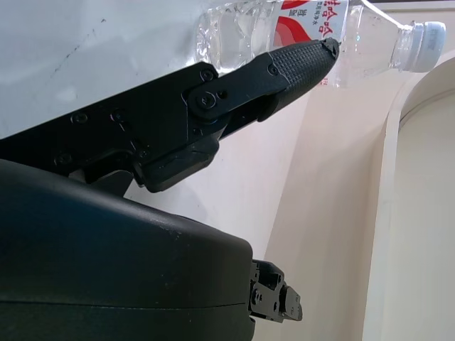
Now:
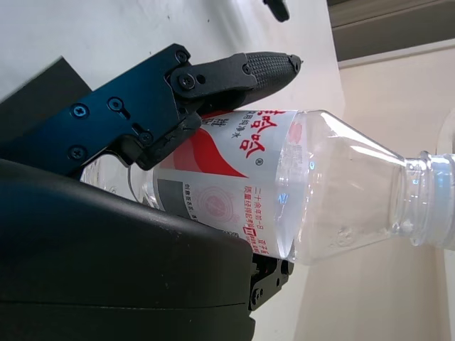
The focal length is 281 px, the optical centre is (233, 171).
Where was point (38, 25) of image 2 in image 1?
[145, 41]
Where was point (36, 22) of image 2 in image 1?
[145, 38]
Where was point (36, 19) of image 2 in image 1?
[145, 35]
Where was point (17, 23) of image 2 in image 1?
[133, 44]
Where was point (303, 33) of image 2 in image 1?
out of view
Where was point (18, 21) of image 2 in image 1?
[134, 42]
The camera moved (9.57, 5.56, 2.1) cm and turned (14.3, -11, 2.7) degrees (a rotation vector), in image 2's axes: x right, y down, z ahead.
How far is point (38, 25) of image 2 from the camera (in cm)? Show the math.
Match in image 1: (145, 41)
Lens distortion: small
Without the rotation = (145, 41) rotated by (-14.3, 11, -2.7) degrees = (202, 125)
Shift in x = 202 - 38 = 164 px
Pixels from centre = 202 - 233 = -31 px
Depth = (focal length * move right - pixels from centre * move ahead) / shift = (281 * 9.57 - (-31) * 2.1) / 164 = (2689.17 - (-65.1)) / 164 = 2754.27 / 164 = 16.8 cm
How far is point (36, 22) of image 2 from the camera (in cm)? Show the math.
Match in image 1: (145, 38)
Lens distortion: small
Without the rotation = (145, 38) rotated by (-14.3, 11, -2.7) degrees = (202, 122)
Shift in x = 202 - 36 = 166 px
Pixels from centre = 202 - 233 = -31 px
Depth = (focal length * move right - pixels from centre * move ahead) / shift = (281 * 9.57 - (-31) * 2.1) / 166 = (2689.17 - (-65.1)) / 166 = 2754.27 / 166 = 16.6 cm
